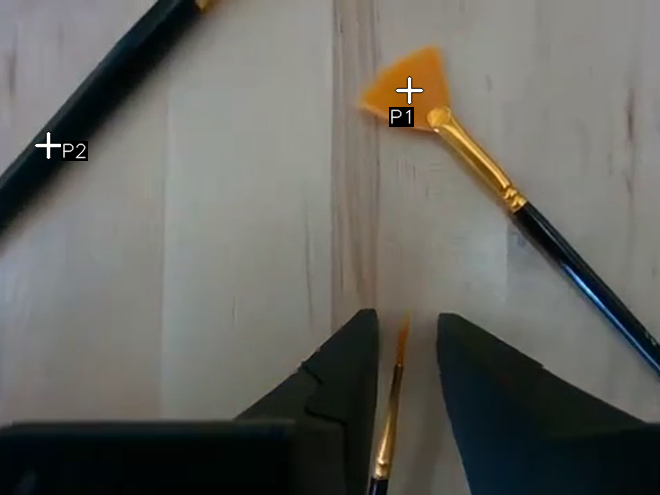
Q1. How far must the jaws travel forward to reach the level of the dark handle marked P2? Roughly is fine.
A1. 17 mm

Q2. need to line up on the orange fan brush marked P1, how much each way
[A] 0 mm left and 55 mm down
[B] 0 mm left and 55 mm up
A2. [B]

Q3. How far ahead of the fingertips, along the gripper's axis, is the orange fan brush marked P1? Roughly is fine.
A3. 17 mm

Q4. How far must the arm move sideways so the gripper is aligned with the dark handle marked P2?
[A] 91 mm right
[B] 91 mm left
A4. [B]

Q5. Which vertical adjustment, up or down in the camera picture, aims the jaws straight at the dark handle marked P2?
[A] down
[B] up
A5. [B]

